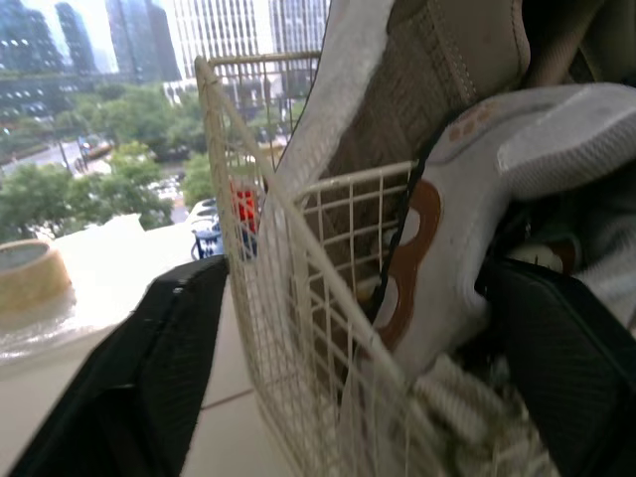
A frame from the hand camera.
[request] What's the range from the camera to pixel [313, 147] in inches? Just the number.
[reply] 5.7
[request] Compared with pixel [426, 315], is pixel [544, 79] closer to the camera? Answer yes or no.
[reply] no
[request] Pixel [383, 324] or pixel [520, 137], farther from camera?
[reply] pixel [383, 324]
[request] Please estimate how far pixel [544, 79] lies from pixel [313, 147]. [inches] Just the number.
[reply] 3.3
[request] How far from the camera would you say pixel [466, 207] is in inches? Just the number.
[reply] 3.5
